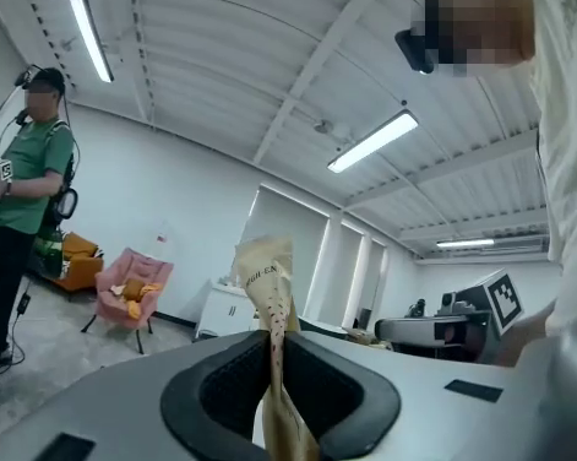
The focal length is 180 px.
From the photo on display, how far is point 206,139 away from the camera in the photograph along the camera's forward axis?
2718 millimetres

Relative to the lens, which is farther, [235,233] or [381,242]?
[381,242]

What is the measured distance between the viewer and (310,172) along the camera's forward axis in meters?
3.243

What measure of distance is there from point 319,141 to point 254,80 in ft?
3.839

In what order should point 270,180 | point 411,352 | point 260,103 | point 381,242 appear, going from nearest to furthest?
1. point 411,352
2. point 260,103
3. point 270,180
4. point 381,242

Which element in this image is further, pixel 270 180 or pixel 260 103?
pixel 270 180

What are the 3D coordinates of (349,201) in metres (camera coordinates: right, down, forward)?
(1.247, -0.588, 3.652)

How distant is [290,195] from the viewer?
11.727ft

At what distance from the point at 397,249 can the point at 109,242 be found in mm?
6165

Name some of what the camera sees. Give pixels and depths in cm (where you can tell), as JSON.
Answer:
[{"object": "pink chair", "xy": [128, 291], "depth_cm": 145.8}, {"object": "green shirt", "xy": [20, 211]}, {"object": "thin tan paper packet", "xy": [279, 415]}]

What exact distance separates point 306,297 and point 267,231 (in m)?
1.525

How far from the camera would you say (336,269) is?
12.688 feet

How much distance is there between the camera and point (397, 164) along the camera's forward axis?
93.10 inches

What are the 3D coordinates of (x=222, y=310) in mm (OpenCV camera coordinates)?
(-863, 1058, 2200)

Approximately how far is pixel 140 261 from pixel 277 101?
2.578 m

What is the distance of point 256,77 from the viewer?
66.71 inches

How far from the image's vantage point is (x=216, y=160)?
9.748ft

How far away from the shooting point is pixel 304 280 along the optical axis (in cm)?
352.1
